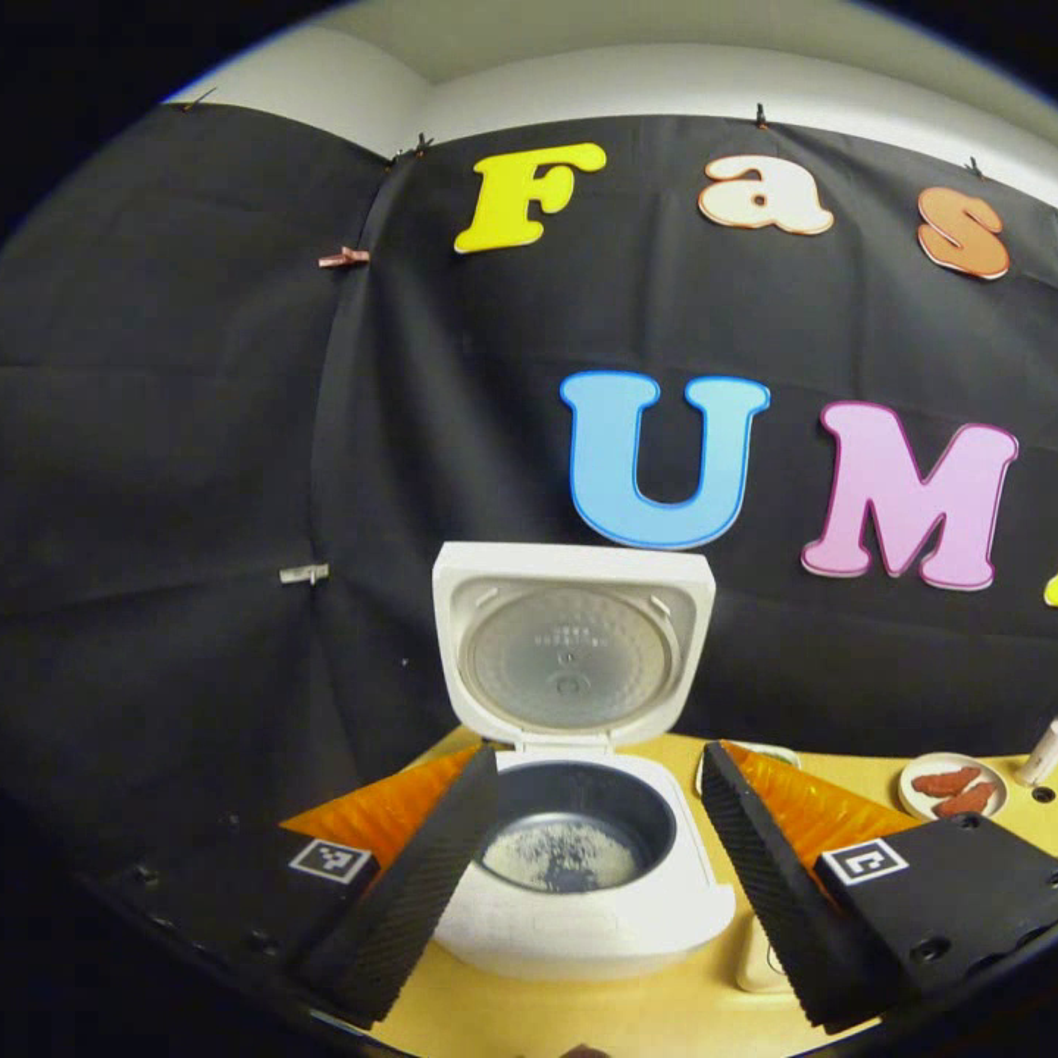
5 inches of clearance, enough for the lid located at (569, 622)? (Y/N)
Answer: N
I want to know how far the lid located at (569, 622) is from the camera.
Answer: Depth: 40.7 centimeters.
